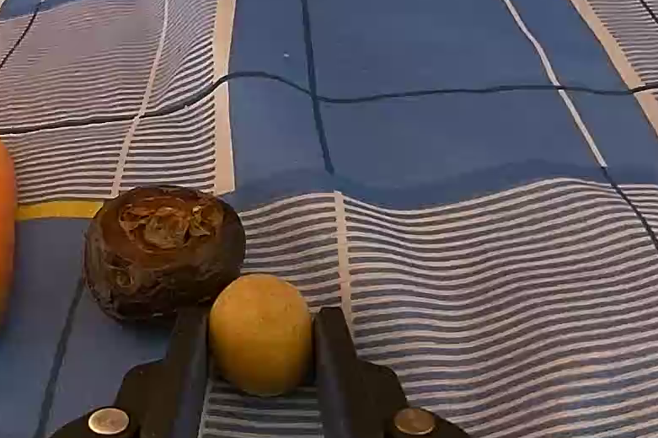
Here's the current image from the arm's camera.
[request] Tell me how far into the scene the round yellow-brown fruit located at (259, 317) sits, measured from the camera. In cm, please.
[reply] 11.2
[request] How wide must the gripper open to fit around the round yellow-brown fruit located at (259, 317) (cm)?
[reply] 2.3
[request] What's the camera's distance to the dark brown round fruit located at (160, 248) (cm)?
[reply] 12.9
